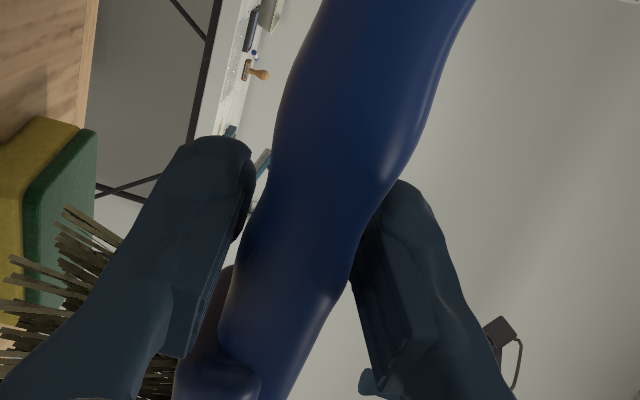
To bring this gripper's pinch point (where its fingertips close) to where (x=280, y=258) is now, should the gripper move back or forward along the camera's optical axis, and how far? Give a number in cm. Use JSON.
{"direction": "back", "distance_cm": 2.8}

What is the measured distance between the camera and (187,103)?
2072mm

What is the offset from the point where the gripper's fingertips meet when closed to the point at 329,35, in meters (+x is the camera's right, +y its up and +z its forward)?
(0.006, 0.022, -0.050)

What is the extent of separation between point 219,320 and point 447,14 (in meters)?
0.08

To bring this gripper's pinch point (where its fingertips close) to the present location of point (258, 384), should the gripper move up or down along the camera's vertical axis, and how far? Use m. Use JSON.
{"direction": "down", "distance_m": 0.036}

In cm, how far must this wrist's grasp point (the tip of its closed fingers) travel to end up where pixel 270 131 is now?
200.3

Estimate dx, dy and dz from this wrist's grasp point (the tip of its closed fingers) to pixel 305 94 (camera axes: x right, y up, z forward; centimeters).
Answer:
(0.3, 1.5, -4.5)

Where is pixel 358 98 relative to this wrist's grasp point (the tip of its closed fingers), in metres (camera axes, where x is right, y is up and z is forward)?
(0.010, 0.014, -0.047)

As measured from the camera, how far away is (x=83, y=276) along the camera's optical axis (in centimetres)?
15.0

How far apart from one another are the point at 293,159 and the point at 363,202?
0.041 feet

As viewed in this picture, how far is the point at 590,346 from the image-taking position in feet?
8.03

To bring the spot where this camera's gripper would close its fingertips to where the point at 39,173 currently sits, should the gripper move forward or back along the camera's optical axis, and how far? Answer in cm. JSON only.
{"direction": "forward", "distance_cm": 13.6}

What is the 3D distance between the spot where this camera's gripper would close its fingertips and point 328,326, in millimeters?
2404

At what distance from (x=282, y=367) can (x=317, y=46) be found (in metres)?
0.07

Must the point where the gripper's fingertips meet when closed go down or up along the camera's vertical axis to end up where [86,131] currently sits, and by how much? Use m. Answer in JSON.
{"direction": "up", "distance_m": 0.035}

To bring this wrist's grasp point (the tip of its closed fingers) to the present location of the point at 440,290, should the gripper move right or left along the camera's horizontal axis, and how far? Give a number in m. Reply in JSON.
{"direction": "right", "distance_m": 0.026}

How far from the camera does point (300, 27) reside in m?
1.94

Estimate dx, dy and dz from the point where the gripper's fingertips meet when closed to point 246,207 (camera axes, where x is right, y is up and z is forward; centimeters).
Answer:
(-1.0, -0.1, -0.9)

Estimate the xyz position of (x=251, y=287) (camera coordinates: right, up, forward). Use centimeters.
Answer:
(-1.2, -1.5, 10.1)

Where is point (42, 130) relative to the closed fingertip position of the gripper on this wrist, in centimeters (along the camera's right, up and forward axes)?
(-13.1, 3.5, 15.9)
